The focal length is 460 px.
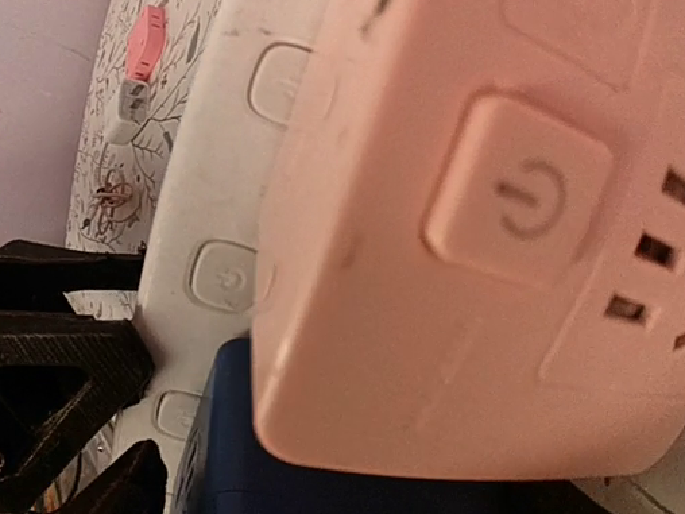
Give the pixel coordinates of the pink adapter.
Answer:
[492,207]

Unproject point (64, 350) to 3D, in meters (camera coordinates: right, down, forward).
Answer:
(-0.063, 0.022, 0.091)

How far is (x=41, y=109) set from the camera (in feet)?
1.844

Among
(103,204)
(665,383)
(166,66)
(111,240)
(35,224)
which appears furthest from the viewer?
(35,224)

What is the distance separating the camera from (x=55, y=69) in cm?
56.4

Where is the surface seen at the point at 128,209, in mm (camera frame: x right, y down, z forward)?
(-176, -38, 351)

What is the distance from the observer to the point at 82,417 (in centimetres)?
9.7

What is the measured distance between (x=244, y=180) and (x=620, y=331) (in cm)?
6.9

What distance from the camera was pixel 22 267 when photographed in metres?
0.127

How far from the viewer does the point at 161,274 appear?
9.2 cm

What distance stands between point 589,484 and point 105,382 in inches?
4.76

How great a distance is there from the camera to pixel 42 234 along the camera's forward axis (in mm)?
599

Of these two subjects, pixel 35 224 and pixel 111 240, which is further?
pixel 35 224

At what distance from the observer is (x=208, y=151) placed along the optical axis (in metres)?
0.084

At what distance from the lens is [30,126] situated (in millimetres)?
556

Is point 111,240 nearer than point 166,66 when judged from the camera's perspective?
No

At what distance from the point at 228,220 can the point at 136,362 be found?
0.040m

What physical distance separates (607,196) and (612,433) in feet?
0.108
